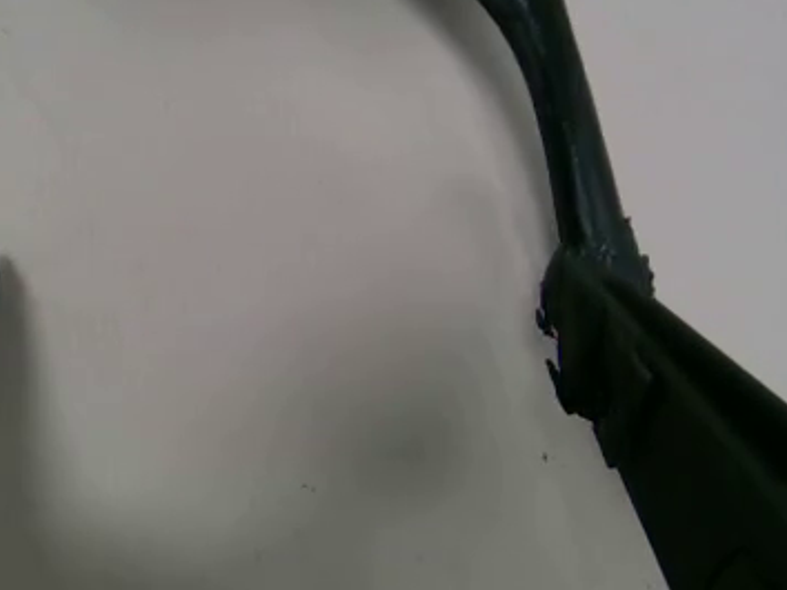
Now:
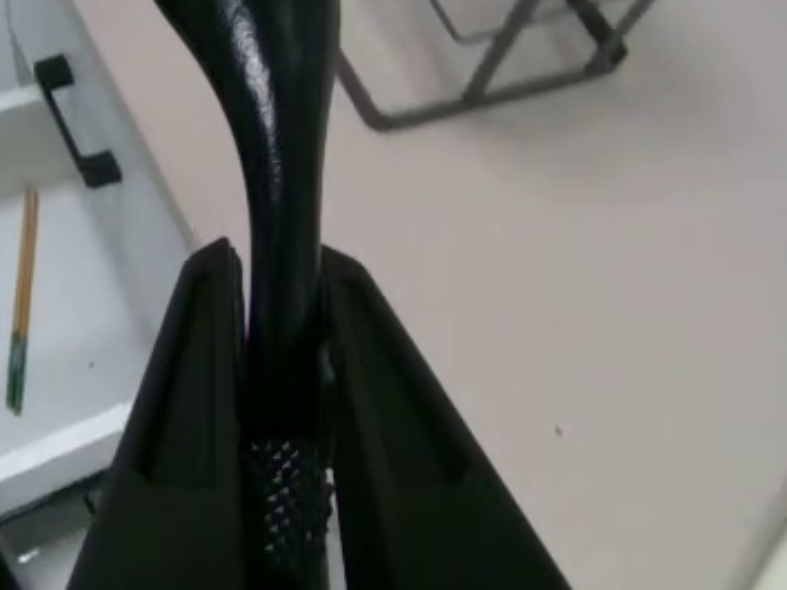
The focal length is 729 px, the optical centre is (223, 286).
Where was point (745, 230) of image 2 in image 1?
[686, 20]
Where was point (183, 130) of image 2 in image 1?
out of view
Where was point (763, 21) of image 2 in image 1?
out of view
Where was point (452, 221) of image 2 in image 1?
out of view
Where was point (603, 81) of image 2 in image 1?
out of view
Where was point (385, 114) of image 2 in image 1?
out of view
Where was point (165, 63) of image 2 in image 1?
out of view
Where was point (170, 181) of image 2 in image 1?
out of view
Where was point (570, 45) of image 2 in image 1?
out of view
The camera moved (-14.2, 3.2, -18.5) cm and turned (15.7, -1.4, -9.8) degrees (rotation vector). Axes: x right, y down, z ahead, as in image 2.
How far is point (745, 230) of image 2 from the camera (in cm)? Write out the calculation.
Match in image 1: (686, 20)
Lens distortion: too large to triangulate
Depth ≈ 35.2 cm
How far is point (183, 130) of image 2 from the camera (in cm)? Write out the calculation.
Match in image 1: out of view, so can't triangulate
Depth ≈ 32.7 cm
